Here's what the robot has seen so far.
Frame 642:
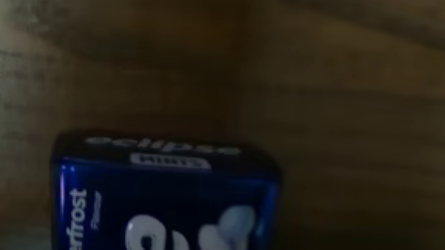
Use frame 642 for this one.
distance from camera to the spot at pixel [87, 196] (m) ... 0.077
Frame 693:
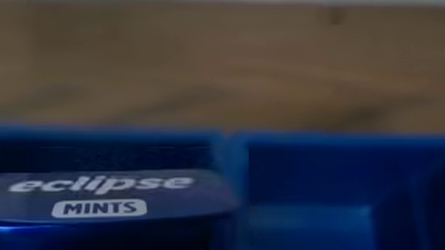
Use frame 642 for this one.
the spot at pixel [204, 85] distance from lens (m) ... 0.102
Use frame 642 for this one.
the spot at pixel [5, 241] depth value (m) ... 0.100
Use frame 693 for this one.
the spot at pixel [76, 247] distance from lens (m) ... 0.059
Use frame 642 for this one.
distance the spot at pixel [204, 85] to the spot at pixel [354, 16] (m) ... 0.031
